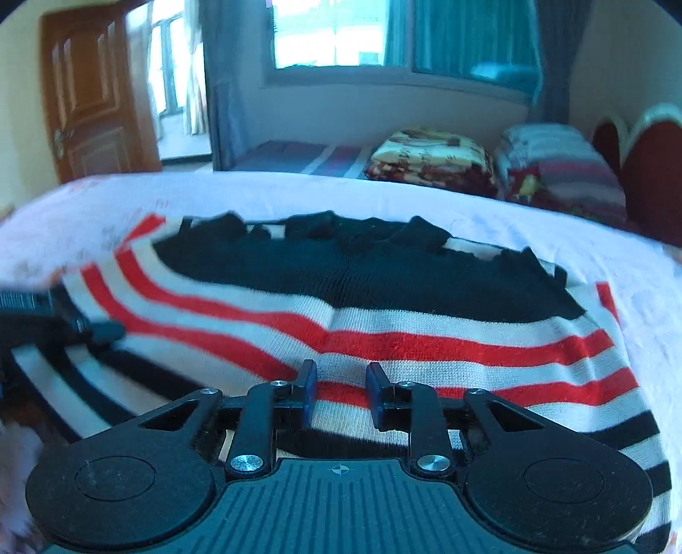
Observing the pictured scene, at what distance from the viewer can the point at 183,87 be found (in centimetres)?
292.9

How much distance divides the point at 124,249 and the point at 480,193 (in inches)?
44.38

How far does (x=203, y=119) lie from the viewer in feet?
9.967

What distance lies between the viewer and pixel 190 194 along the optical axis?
0.406 meters

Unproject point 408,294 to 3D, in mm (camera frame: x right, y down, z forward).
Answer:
(46, 0, 208)

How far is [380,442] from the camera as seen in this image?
120mm

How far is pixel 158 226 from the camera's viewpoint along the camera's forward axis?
29.3 cm

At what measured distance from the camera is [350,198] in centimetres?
36.6

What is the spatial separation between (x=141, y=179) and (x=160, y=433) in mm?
617

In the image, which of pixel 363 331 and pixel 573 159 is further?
pixel 573 159

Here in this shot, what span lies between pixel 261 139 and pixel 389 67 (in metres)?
0.885

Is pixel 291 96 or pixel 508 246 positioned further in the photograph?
pixel 291 96

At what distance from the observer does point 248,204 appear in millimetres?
363

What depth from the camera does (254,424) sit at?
0.235 ft

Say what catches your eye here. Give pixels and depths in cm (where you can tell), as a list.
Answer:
- door [94,98]
- striped garment [384,341]: 17.6 cm

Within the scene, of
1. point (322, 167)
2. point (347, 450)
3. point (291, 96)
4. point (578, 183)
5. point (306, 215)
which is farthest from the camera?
point (291, 96)

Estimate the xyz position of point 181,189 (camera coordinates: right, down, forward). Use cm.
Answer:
(-24.4, -16.2, 43.0)

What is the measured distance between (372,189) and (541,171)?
39.18 inches
